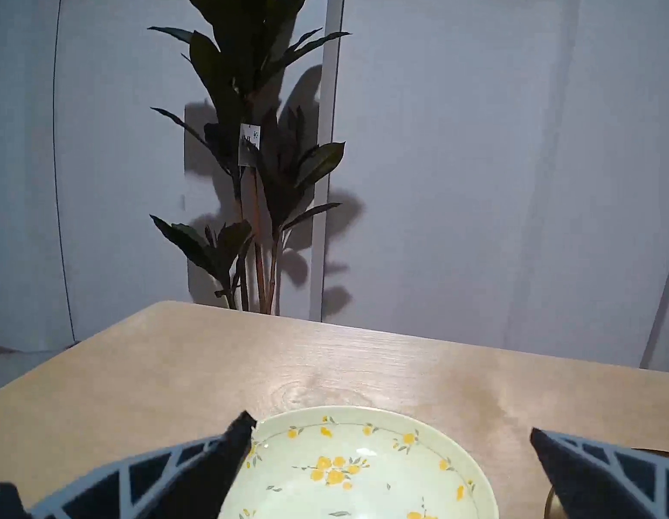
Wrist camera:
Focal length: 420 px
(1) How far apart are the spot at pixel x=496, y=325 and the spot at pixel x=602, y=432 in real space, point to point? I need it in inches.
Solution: 54.9
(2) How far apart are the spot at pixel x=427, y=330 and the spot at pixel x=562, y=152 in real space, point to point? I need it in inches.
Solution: 34.0
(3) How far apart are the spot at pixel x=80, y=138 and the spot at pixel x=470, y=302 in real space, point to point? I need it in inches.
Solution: 72.1
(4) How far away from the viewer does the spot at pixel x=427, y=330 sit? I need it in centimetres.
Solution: 173.6
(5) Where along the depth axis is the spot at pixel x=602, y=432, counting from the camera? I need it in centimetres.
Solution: 33.6
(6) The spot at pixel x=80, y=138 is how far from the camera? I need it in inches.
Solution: 74.6
